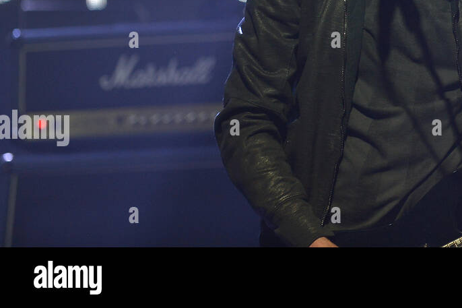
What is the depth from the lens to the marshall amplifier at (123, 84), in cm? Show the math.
Opposite edges: (15, 87), (227, 75)
True size across the view ≈ 36.1 cm
Size in pixels = √((227 - 15)² + (87 - 75)²) = 212 px
Focal length ≈ 3900 px
Depth = focal length × true size / size in pixels = 3900 × 36.1 / 212 = 664.1 cm
